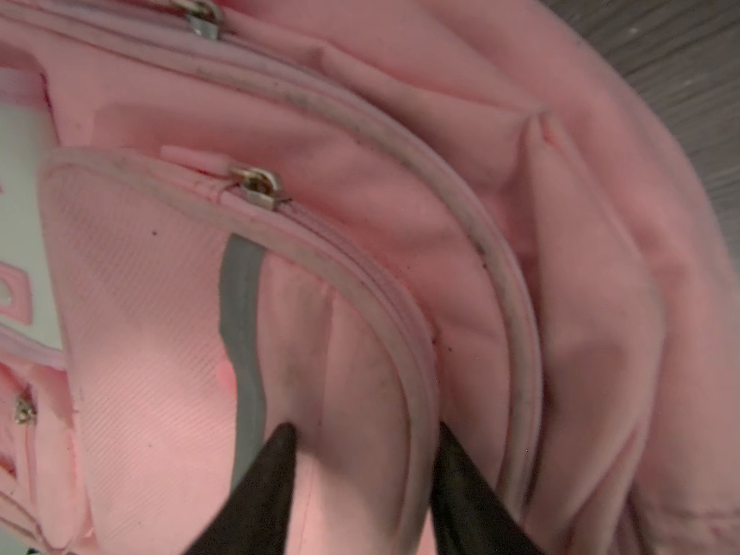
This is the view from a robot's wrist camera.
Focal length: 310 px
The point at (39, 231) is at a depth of 4.6 inches.
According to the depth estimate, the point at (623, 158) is 2.7 inches from the camera.
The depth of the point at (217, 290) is 3.3 inches.
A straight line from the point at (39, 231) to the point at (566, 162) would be 7.1 inches long.
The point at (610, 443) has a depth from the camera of 3.0 inches.
